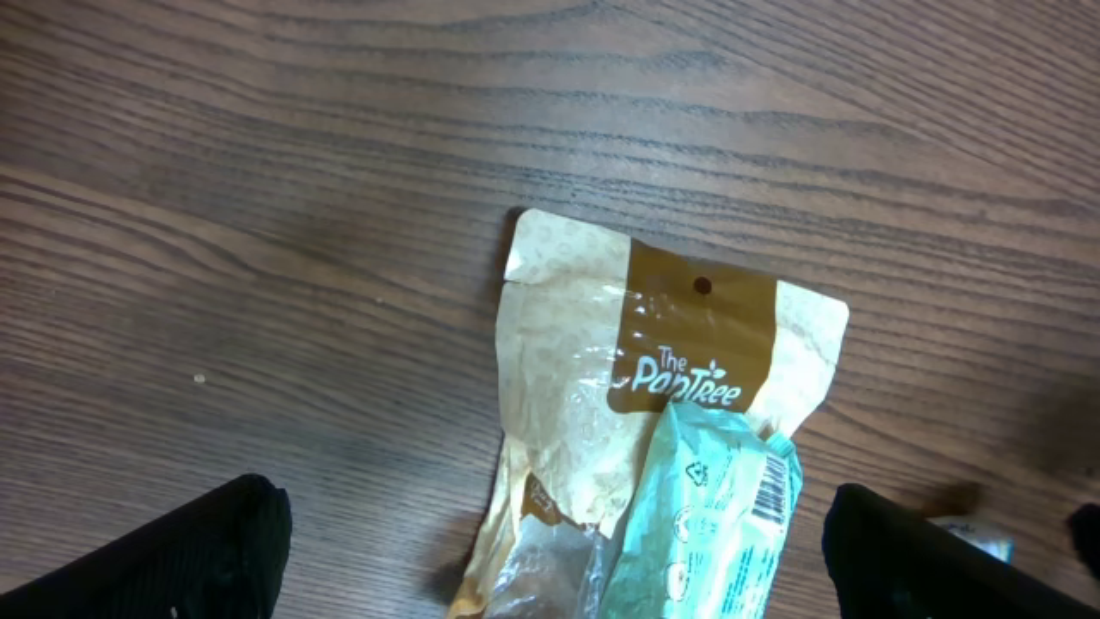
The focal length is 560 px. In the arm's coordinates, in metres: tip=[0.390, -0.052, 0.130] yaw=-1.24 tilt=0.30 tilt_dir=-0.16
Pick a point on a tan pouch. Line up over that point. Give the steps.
Tan pouch: at (640, 327)
Where the gripper would land: (505, 348)
Error right in the picture ≈ 0.047 m
Error up in the picture ≈ 0.008 m
Picture right, in the arm's axes = (cos(yaw), sin(yaw)) = (cos(-1.24), sin(-1.24)) = (0.325, -0.946)
Picture up, in the arm's axes = (-sin(yaw), cos(yaw)) = (0.946, 0.325)
Move = error right × picture right + error up × picture up = 0.047 × (0.325, -0.946) + 0.008 × (0.946, 0.325) = (0.023, -0.042) m
Goal = tip + move = (0.390, -0.052) + (0.023, -0.042) = (0.413, -0.094) m
Length of the move = √(0.023² + (-0.042)²) = 0.048 m
Lined up before moving (within 0.02 m)? 0.048 ≥ 0.02, so no
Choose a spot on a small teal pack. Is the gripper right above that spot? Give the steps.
Small teal pack: at (712, 508)
Where the gripper would land: (505, 348)
Error right in the picture ≈ 0.072 m
Error up in the picture ≈ -0.055 m
Picture right, in the arm's axes = (cos(yaw), sin(yaw)) = (cos(-1.24), sin(-1.24)) = (0.325, -0.946)
Picture up, in the arm's axes = (-sin(yaw), cos(yaw)) = (0.946, 0.325)
Move = error right × picture right + error up × picture up = 0.072 × (0.325, -0.946) + (-0.055) × (0.946, 0.325) = (-0.029, -0.086) m
Goal = tip + move = (0.390, -0.052) + (-0.029, -0.086) = (0.361, -0.138) m
Length of the move = √((-0.029)² + (-0.086)²) = 0.091 m
Lined up (within 0.02 m)? 0.091 ≥ 0.02, so no
